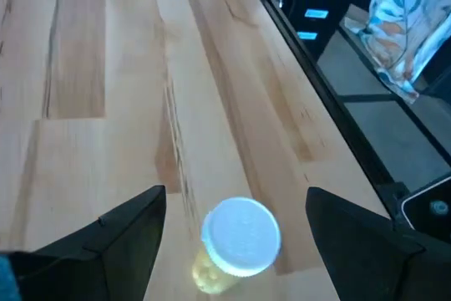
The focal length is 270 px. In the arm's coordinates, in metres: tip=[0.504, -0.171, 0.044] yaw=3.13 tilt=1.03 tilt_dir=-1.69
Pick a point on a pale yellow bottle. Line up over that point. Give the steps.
Pale yellow bottle: pixel (240, 238)
Where the gripper would land: (242, 200)
Gap right in the picture ≈ -0.004 m
Gap up in the picture ≈ -0.018 m
Picture right, in the arm's axes = (cos(yaw), sin(yaw)) = (cos(3.13), sin(3.13)) = (-1.000, 0.012)
Picture up, in the arm's axes = (-sin(yaw), cos(yaw)) = (-0.012, -1.000)
Move = gap right × picture right + gap up × picture up = -0.004 × (-1.000, 0.012) + (-0.018) × (-0.012, -1.000) = (0.004, 0.018) m
Goal = tip + move = (0.504, -0.171) + (0.004, 0.018) = (0.508, -0.153) m
Distance to move = √(0.004² + 0.018²) = 0.018 m
Lined up to begin with (within 0.02 m)? 0.018 < 0.02, so yes
